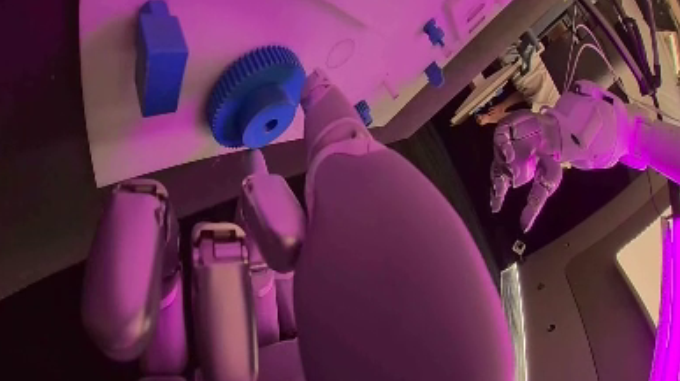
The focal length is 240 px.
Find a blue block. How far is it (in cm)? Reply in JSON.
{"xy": [159, 55], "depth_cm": 5.2}
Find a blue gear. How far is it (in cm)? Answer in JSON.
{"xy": [257, 95], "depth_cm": 11.1}
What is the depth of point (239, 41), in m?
0.10
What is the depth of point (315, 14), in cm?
10.7
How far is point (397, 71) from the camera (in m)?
0.23
